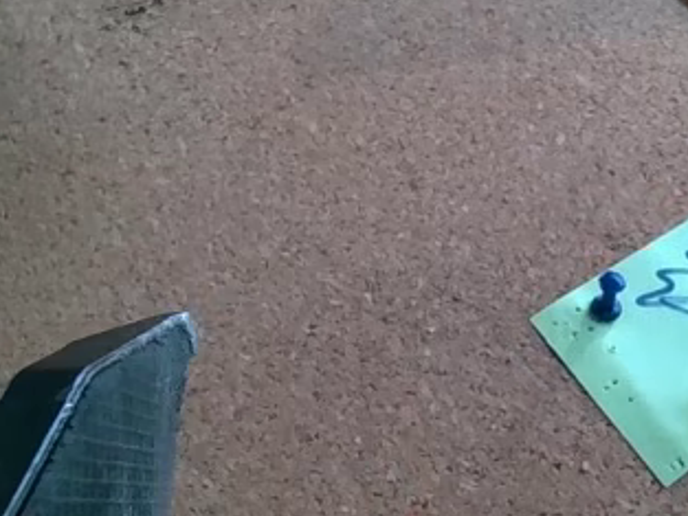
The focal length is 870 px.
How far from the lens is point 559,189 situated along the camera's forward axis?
9.22 inches

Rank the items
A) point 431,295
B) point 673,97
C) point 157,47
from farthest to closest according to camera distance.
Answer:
1. point 157,47
2. point 673,97
3. point 431,295

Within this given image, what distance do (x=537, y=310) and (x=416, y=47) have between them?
99 millimetres

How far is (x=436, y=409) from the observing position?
20.3 cm

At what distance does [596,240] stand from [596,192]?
0.64 inches

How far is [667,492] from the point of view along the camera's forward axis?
187 millimetres

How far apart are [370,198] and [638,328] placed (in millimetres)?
80

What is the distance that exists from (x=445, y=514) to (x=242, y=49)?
6.20 inches

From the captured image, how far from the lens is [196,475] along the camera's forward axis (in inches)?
7.86

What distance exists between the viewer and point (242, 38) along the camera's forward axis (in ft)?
0.91

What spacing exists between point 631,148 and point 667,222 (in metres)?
0.03

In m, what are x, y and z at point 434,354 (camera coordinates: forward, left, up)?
(0.211, -0.022, -0.024)

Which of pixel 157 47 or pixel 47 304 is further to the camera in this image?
pixel 157 47

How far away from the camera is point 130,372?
0.286 feet

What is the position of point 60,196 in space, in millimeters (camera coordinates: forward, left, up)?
(247, 78, 17)

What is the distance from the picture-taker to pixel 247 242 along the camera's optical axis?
0.767 feet

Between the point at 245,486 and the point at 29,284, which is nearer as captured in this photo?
the point at 245,486

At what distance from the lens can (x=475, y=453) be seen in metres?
0.20

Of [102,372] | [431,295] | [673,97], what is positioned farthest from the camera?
[673,97]

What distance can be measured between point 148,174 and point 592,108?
129 mm

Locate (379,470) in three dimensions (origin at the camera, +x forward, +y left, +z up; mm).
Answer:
(196, -8, -49)

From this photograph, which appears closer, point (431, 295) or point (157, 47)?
point (431, 295)

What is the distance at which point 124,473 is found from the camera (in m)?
0.08
